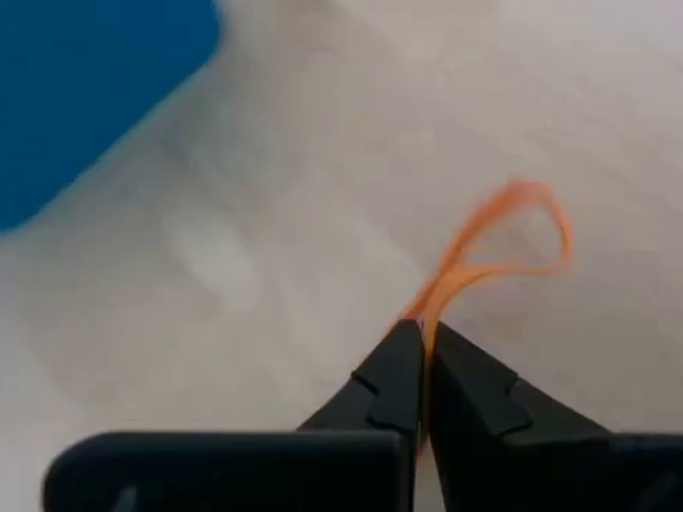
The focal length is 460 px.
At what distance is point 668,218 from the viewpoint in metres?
0.112

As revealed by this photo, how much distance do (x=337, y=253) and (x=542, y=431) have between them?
79mm

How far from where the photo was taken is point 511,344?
110 mm

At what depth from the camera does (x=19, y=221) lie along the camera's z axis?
149 mm

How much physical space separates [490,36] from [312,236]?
0.084 metres

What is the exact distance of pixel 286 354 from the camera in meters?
0.121

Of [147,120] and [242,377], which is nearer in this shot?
[242,377]

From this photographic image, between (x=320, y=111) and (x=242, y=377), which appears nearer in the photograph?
(x=242, y=377)

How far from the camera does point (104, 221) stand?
0.147 m

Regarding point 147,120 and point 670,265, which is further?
point 147,120

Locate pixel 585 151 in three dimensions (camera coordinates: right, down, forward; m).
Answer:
(0.067, -0.029, 0.123)

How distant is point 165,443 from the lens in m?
0.036

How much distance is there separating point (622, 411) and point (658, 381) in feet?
0.036

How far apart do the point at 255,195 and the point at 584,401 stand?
4.05 inches

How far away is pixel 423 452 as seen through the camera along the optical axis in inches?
4.14

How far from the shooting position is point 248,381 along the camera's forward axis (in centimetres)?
12.0

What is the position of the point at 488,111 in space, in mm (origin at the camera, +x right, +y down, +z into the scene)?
(43, -42, 133)

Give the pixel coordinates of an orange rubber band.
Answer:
(491, 249)
